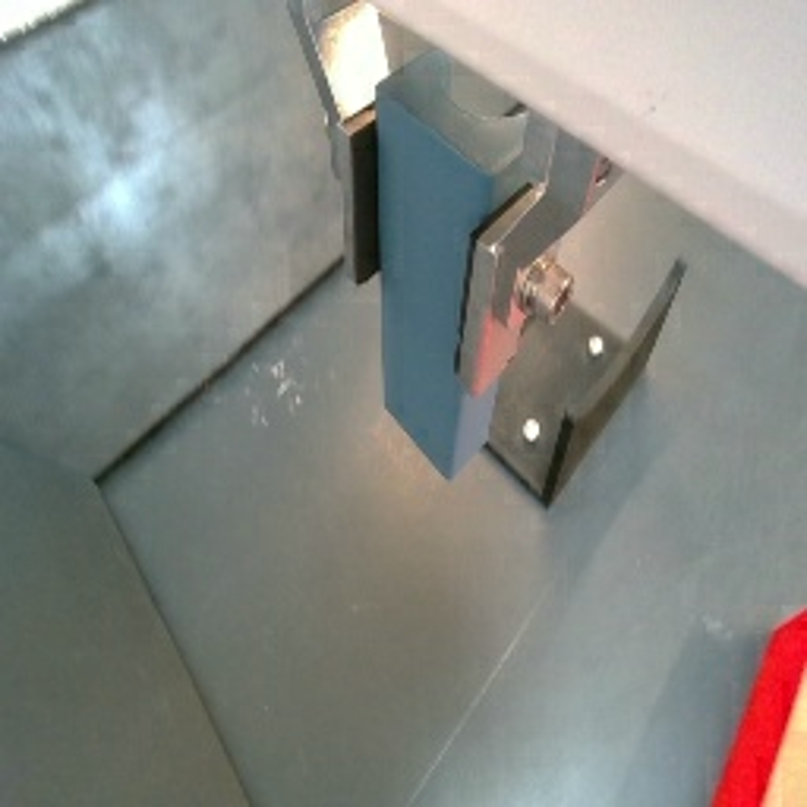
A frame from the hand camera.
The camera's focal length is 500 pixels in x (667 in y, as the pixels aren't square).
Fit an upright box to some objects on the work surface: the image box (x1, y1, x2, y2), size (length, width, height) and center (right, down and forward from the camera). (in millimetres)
1. black metal bracket: [489, 262, 684, 504], [120, 78, 72], [106, -22, 323] mm

